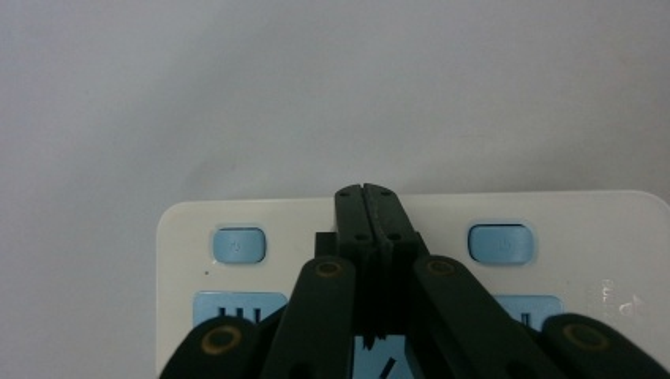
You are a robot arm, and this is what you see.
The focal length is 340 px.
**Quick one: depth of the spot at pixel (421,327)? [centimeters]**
approximately 6.9cm

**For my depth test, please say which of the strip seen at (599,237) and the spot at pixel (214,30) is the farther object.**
the spot at pixel (214,30)

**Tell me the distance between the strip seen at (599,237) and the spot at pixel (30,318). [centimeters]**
approximately 23.6cm

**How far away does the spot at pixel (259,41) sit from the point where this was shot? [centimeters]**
approximately 15.3cm

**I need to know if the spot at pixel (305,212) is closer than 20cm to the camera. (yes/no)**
yes

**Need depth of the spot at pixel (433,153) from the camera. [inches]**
approximately 5.5in

